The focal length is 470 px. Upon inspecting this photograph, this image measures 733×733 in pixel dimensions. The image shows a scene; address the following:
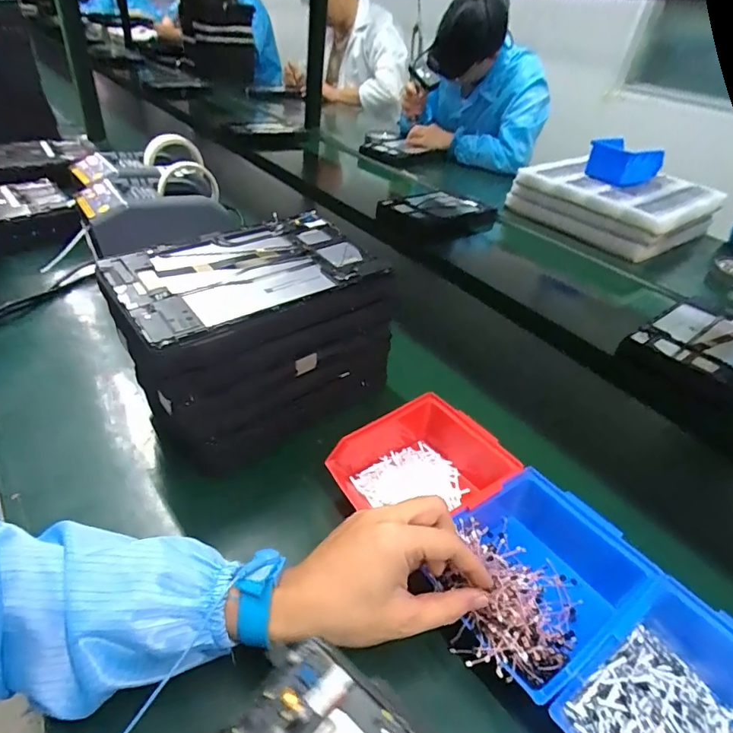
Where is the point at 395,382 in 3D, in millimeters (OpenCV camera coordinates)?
(36, 21, 599)

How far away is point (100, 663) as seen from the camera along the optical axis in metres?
0.263

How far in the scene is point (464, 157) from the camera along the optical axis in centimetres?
138.5

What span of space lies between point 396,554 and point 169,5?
112.28 inches

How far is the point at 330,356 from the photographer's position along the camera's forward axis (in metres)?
0.476

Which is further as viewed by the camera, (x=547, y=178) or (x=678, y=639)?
(x=547, y=178)

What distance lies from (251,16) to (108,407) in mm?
1973

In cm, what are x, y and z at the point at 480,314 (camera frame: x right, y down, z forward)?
(21.5, -9.8, 91.2)

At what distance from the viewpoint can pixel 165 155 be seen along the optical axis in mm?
793

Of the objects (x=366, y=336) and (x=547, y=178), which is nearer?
(x=366, y=336)

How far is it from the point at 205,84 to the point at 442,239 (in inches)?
68.89

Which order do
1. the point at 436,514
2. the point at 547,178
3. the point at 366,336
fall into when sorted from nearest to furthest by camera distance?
1. the point at 436,514
2. the point at 366,336
3. the point at 547,178

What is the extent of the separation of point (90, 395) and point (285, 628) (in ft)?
1.312

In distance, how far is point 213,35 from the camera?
2.097 m

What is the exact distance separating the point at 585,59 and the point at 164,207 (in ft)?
5.607

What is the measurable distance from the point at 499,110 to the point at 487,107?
1.49 inches

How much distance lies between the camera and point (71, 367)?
0.571m

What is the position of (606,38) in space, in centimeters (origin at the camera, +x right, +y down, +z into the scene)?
(79.5, -109.1, 165.0)

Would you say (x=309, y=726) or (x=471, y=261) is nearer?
(x=309, y=726)

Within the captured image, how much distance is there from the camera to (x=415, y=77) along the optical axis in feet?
4.323

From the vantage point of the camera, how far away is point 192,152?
2.462 feet

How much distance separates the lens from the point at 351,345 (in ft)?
1.603

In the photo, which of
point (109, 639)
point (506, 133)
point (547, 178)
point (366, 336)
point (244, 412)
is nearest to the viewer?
point (109, 639)
